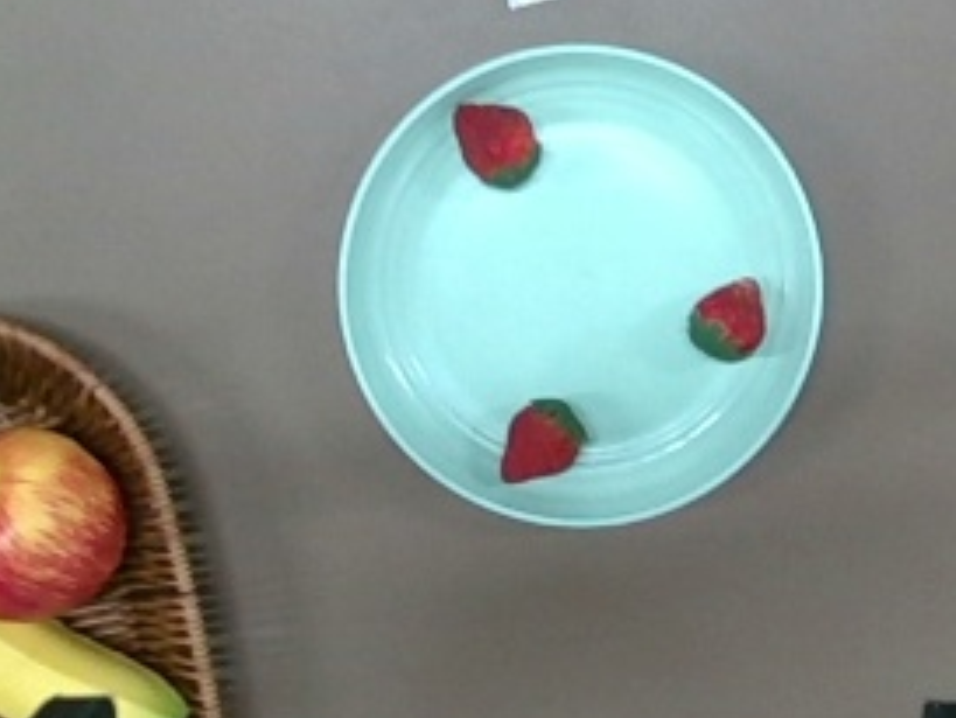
Q: which way does the small strawberry near [502, 148] move in the image to get to the red strawberry near [548, 432], up or down?
A: Down
Q: Would the robot find the plate near [495, 299] too wide for its fingers, which open to 5 inches? True or false?
A: True
Q: To put the small strawberry near [502, 148] at the plate near [495, 299], which way in the frame must it move? Answer with up or down.
A: Down
